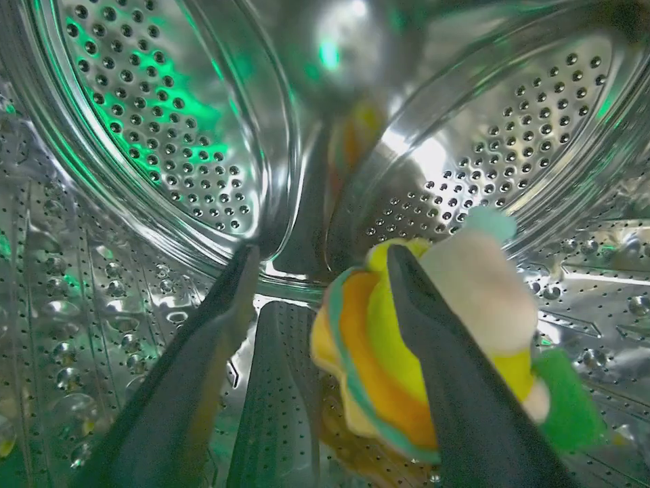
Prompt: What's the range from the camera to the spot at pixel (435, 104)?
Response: 29.3 cm

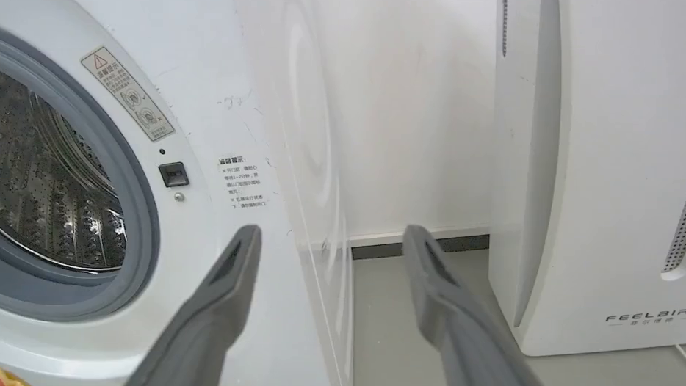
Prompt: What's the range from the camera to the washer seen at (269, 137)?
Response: 28.8 cm

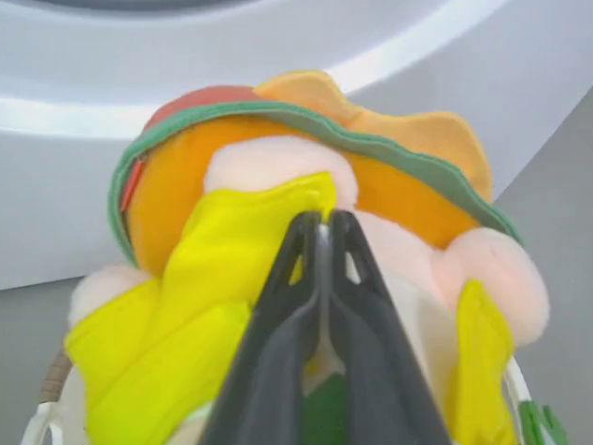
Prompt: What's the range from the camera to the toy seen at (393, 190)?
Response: 14.5 cm

